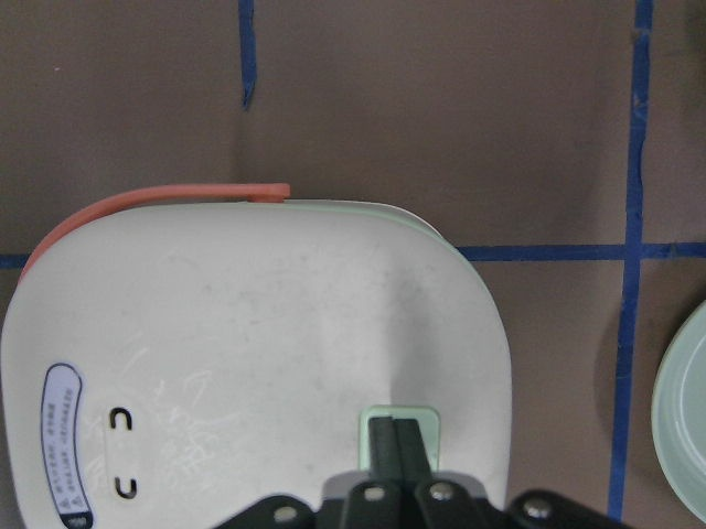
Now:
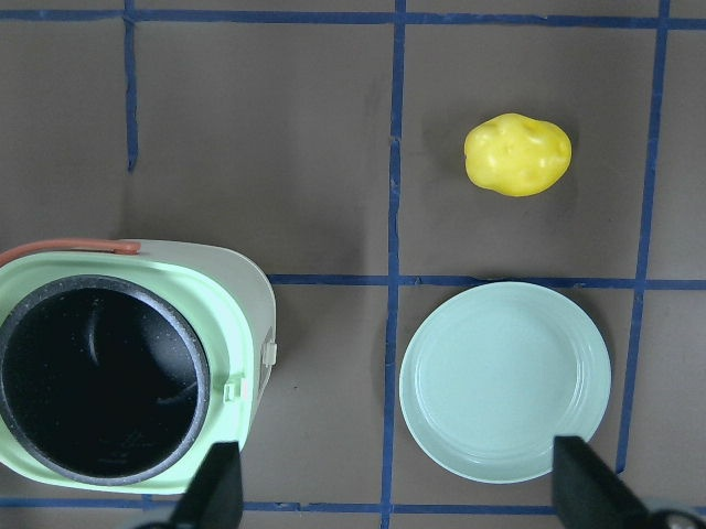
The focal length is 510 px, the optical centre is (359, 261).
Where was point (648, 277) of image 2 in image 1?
out of view
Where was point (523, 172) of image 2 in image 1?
out of view
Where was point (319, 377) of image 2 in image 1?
[516, 396]
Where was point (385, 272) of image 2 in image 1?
[620, 240]
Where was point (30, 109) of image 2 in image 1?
[108, 25]
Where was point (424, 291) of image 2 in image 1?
[680, 267]
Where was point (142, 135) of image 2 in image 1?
[262, 50]
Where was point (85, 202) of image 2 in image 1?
[185, 152]
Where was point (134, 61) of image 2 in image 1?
out of view
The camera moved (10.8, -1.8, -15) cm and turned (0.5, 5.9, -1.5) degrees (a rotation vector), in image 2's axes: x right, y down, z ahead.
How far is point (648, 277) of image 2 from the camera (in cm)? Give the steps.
Match in image 1: out of view, so can't triangulate
Depth by eye: about 49.1 cm
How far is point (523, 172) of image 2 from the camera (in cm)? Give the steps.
Match in image 1: out of view, so can't triangulate
Depth by eye: about 43.2 cm
